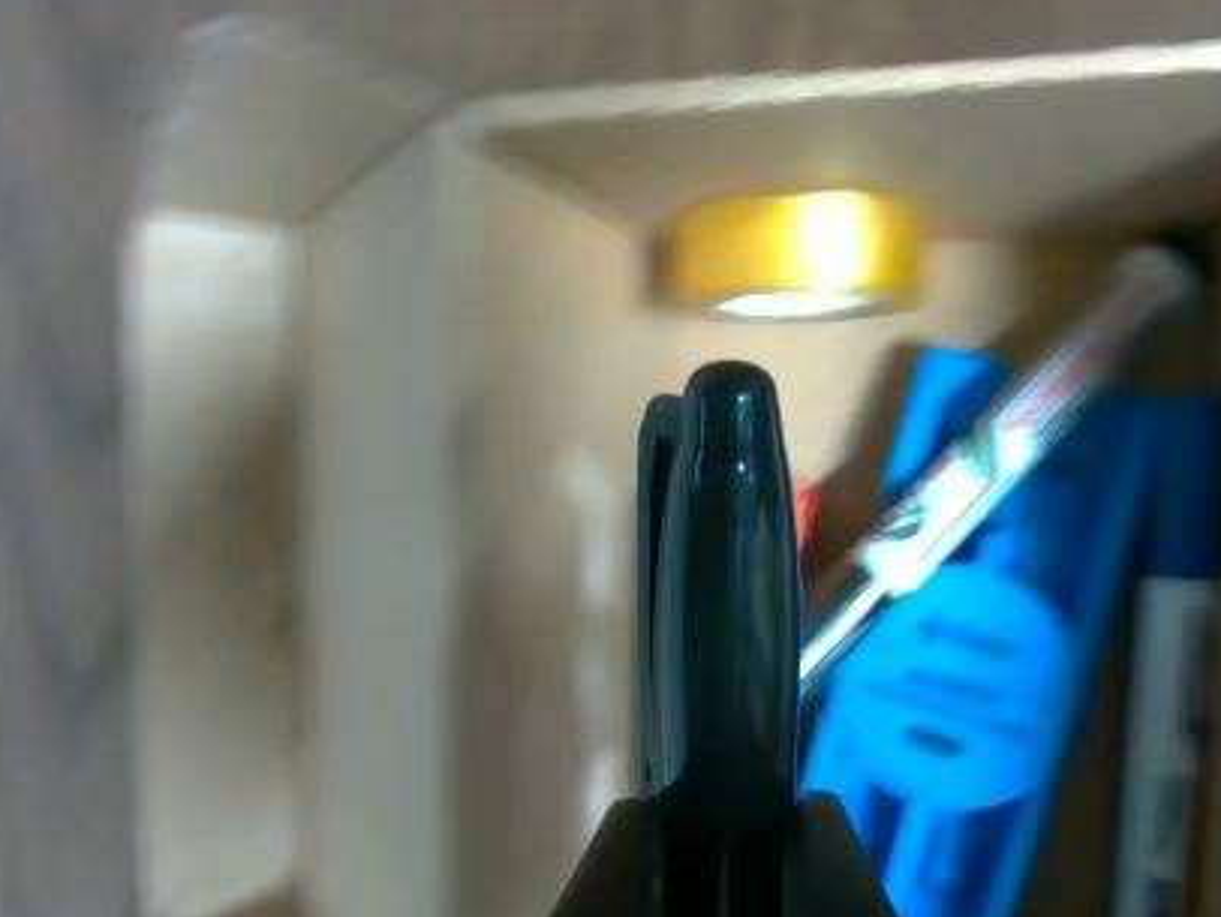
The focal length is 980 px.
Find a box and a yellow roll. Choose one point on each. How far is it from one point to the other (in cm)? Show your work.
Box: at (410, 344), depth ≈ 18.4 cm
Yellow roll: at (792, 254), depth ≈ 19.7 cm
Difference in the image plane ≈ 7.6 cm
Depth difference = 19.7 − 18.4 = 1.3 cm
Distance = √(difference in the image plane² + depth difference²) = √(7.6² + 1.3²) = 7.7 cm
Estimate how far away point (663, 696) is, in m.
0.09
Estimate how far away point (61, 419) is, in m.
0.32
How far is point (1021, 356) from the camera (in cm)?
23.0
